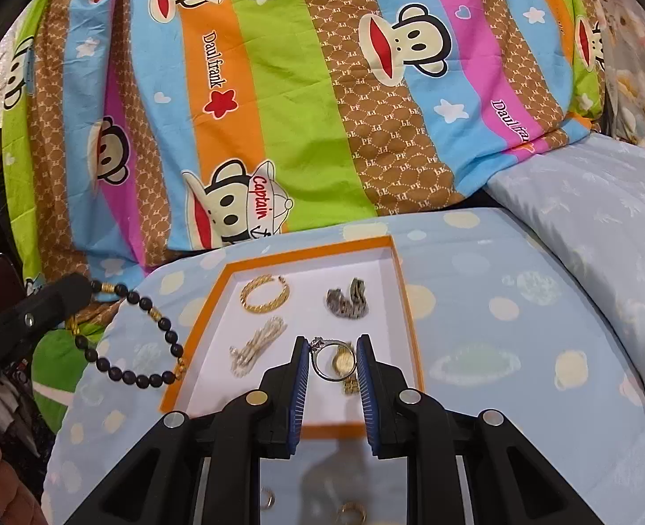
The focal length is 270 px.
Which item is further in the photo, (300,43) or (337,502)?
(300,43)

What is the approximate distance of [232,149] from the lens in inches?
18.42

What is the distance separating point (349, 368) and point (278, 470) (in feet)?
0.32

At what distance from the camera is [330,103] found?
1.441 feet

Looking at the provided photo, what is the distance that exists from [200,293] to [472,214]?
40.3 cm

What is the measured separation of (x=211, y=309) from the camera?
0.955ft

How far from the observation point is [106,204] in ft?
1.68

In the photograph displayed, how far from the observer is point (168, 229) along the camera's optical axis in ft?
1.69

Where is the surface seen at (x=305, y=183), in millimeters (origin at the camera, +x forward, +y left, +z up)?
(465, 31, 137)

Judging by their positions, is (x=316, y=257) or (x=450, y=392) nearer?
(x=450, y=392)

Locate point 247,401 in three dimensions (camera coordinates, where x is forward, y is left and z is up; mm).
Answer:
(74, 23, -42)

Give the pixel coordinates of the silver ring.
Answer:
(328, 358)

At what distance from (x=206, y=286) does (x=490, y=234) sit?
39.2 cm

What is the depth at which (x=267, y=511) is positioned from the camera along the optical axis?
5.01 inches

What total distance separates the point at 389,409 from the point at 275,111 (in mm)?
516

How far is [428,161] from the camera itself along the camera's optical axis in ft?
1.32

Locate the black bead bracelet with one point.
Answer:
[127,335]

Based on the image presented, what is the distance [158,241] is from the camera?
20.18 inches

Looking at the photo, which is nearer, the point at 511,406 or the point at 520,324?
the point at 511,406

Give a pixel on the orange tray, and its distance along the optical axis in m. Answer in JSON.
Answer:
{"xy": [334, 431], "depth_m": 0.153}
